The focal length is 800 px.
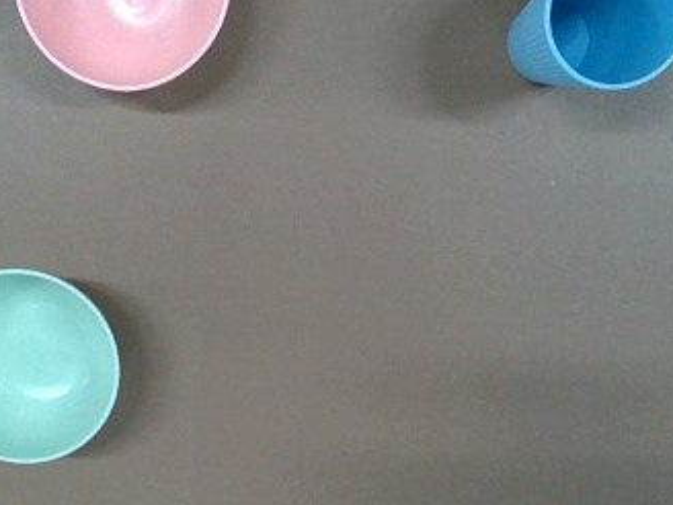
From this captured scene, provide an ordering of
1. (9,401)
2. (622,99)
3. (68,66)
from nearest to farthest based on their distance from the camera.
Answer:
(68,66)
(9,401)
(622,99)

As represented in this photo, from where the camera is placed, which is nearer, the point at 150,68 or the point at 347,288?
the point at 150,68

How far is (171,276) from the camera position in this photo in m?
0.569

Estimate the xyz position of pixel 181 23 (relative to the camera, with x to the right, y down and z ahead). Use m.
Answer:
(-0.104, -0.152, 0.532)

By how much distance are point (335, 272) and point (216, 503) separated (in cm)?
19.9

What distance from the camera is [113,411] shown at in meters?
0.575

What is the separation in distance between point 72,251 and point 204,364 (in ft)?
0.416

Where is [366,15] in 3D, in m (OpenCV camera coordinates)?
(0.018, -0.162, 0.565)

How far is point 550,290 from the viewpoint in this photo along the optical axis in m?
0.601

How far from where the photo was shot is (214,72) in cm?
55.7

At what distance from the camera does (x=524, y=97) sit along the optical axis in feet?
1.918

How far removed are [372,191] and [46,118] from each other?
0.777 ft

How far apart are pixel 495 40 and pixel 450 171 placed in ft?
0.307

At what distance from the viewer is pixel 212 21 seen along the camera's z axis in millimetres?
510

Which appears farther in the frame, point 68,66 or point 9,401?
point 9,401

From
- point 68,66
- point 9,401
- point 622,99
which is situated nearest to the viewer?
point 68,66

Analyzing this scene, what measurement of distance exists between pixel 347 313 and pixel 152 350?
14.6 cm

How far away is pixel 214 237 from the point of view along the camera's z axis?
569mm

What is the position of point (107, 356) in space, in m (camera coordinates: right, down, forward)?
(-0.161, 0.073, 0.542)

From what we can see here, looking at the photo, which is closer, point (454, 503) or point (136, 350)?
point (136, 350)

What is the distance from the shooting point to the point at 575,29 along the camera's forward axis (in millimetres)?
584

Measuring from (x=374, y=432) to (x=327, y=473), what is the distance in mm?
48

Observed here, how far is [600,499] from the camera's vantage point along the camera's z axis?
624 millimetres
